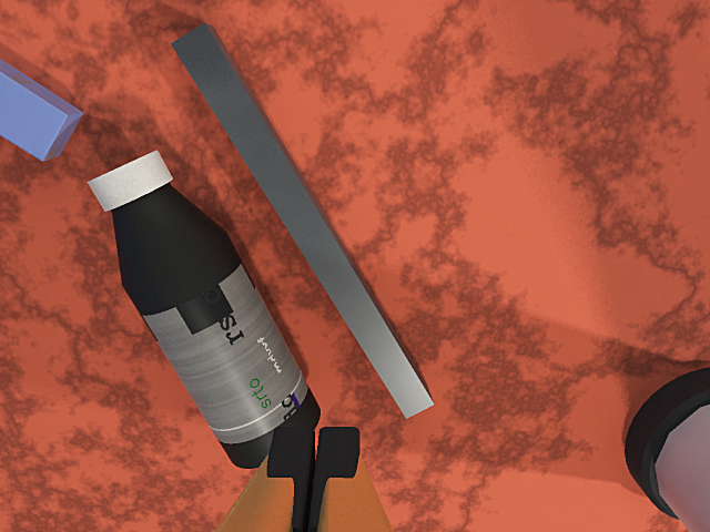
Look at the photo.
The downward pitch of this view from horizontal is 71°.
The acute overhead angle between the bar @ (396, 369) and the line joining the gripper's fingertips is 61°.
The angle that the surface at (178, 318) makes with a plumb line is 83°.
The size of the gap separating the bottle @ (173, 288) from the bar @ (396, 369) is 2.3 centimetres.
